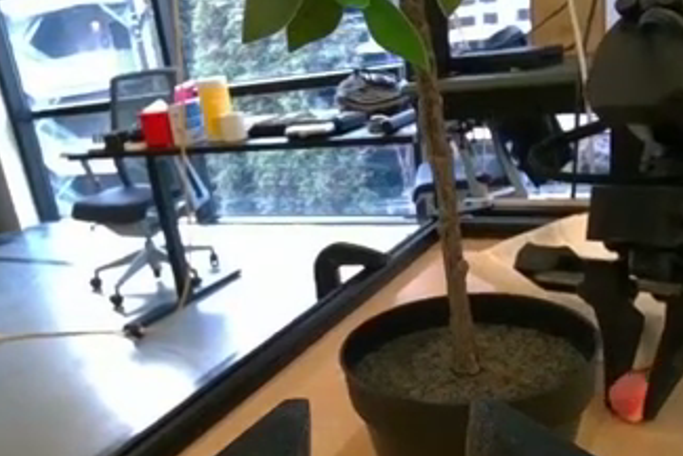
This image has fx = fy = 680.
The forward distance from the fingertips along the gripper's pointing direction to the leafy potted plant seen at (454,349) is 20.7 cm.
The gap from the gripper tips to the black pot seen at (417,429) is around 17.9 cm.
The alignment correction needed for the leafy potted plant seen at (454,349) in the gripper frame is 4.8 cm right and 7.3 cm down.
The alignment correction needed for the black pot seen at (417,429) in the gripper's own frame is 2.5 cm right and 8.7 cm down.
